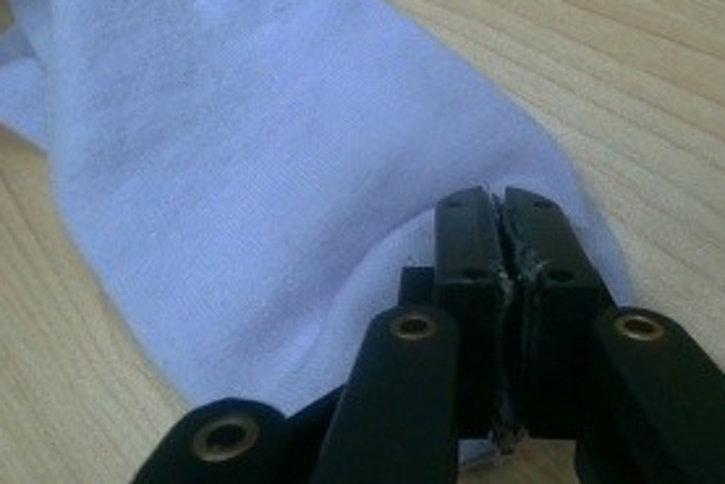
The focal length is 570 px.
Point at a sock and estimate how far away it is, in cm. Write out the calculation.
Pixel: (257, 119)
Endpoints: (87, 261), (413, 24)
Size in the image = sqrt((413 - 87)**2 + (261 - 24)**2) = 403 px
Actual size ~ 7.9 cm
Distance = focal length * actual size / size in the image = 570 * 7.9 / 403 = 11.2 cm
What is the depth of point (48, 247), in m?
0.133
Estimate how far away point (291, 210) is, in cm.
10.0
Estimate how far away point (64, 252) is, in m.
0.132
